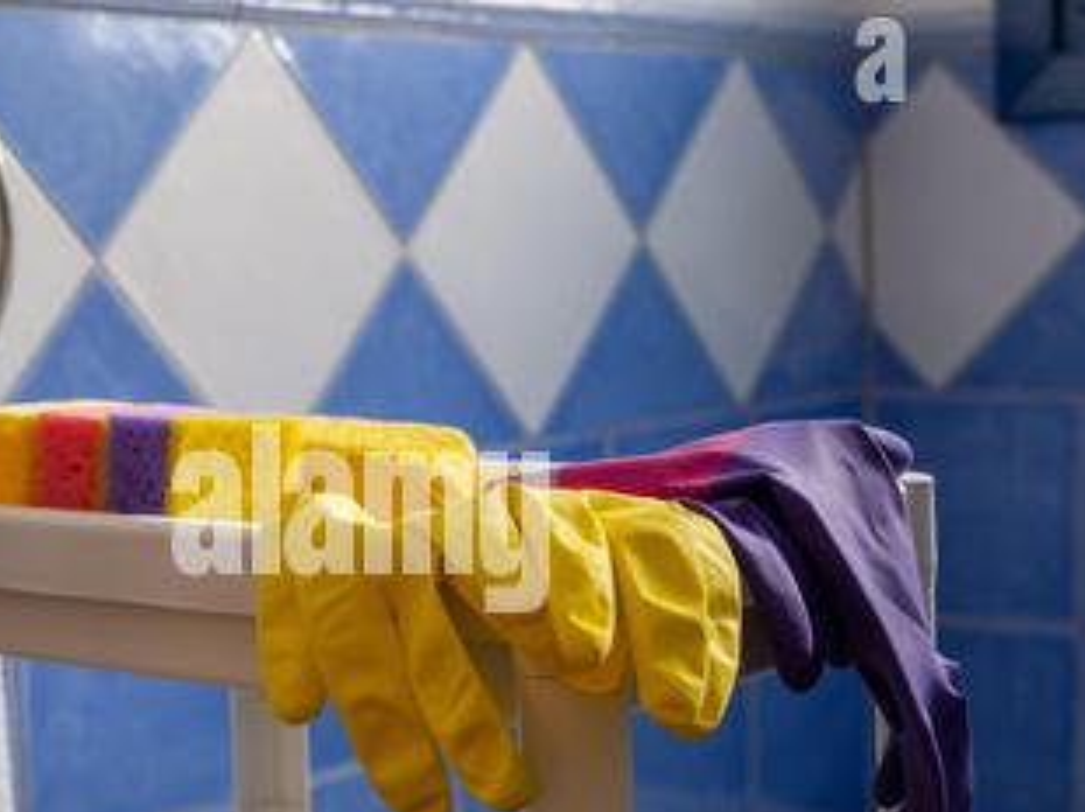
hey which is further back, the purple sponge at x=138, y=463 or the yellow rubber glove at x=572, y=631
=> The purple sponge
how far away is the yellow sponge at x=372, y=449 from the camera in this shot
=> 1.49 m
